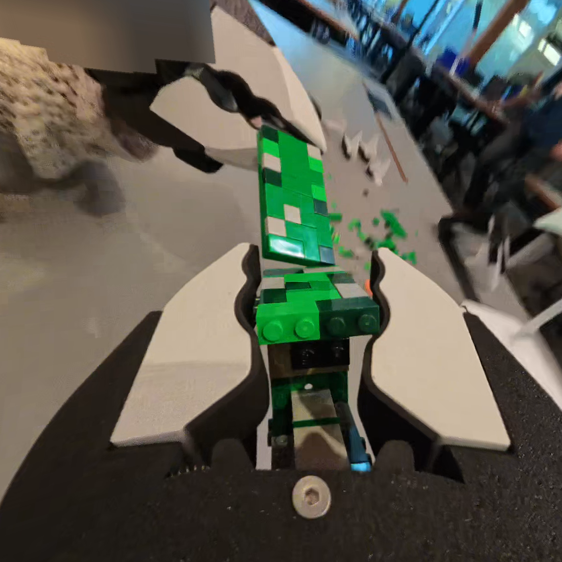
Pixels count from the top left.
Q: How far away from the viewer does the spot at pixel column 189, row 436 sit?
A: It's about 6.5 centimeters away.
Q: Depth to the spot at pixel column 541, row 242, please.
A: 205.9 centimeters.
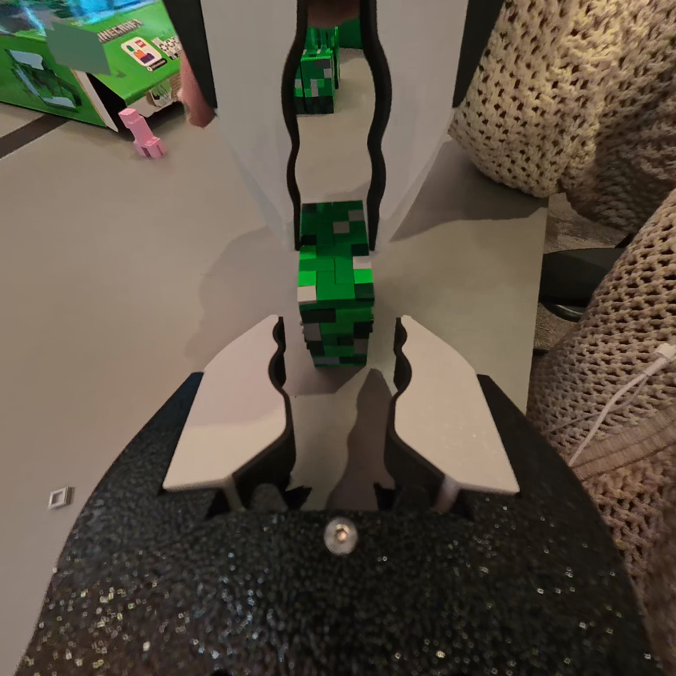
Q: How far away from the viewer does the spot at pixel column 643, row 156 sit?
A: It's about 21.2 centimeters away.
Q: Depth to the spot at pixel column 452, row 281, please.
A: 20.3 centimeters.
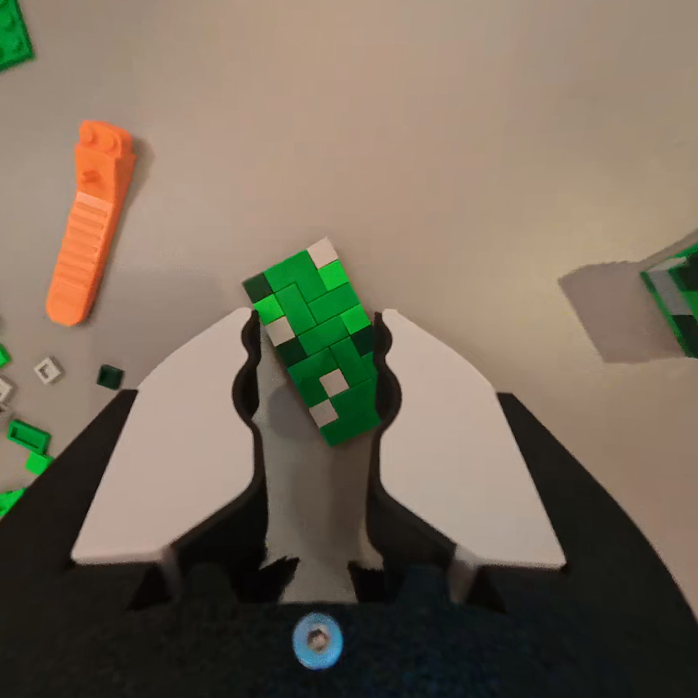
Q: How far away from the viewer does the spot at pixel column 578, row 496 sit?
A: It's about 7.5 centimeters away.
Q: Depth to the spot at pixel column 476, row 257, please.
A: 14.9 centimeters.
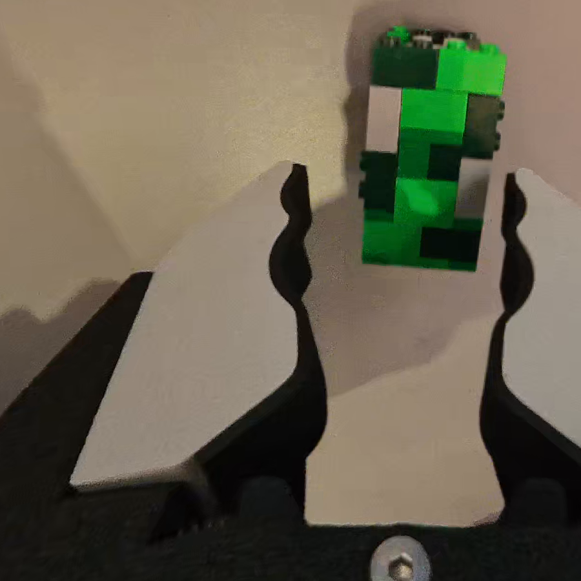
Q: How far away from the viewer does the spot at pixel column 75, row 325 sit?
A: It's about 26.5 centimeters away.
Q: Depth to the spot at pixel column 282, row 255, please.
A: 9.9 centimeters.
